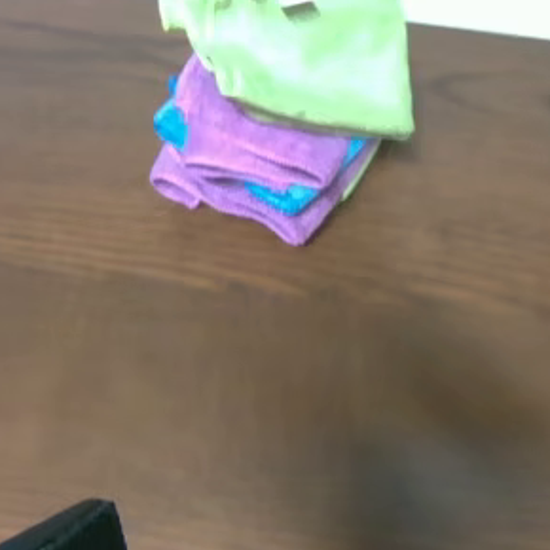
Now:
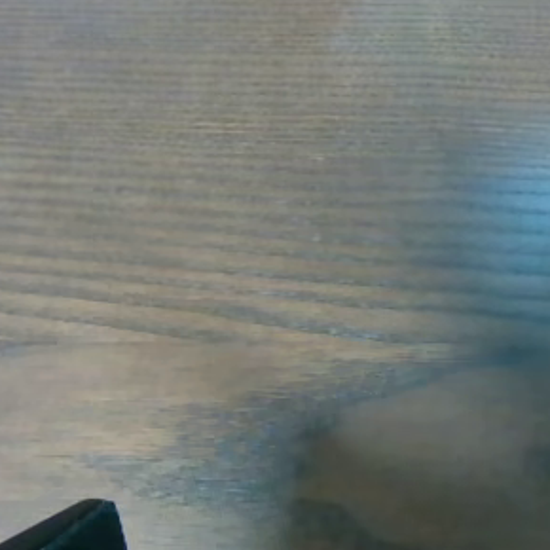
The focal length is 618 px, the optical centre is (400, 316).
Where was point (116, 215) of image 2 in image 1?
[164, 482]
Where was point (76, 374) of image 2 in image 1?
out of view
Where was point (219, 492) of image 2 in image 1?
out of view
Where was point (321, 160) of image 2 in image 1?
[286, 454]
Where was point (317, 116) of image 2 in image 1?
[286, 424]
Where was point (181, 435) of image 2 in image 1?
out of view
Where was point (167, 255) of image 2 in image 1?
[195, 510]
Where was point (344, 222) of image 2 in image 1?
[297, 495]
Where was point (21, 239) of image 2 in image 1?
[106, 494]
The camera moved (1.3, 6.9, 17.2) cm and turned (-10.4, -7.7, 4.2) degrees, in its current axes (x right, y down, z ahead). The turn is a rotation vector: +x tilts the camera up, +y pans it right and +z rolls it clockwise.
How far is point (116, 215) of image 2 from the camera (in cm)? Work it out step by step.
Same point in image 1: (164, 482)
Lens distortion: small
With the camera's turn undone = (164, 482) rotated by (10.4, 7.7, -4.2) degrees = (269, 375)
Shift in y = 375 - 215 = 160 px
Pixels from centre = 375 - 316 = 59 px
Depth = (focal length × move down - pixels from centre × move ahead) / shift = (618 × 6.9 - 59 × 17.2) / 160 = (4264.2 - 1014.8) / 160 = 3249.4 / 160 = 20.3 cm
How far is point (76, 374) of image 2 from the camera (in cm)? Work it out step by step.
Same point in image 1: out of view, so can't triangulate
Estimated depth ≈ 17.9 cm
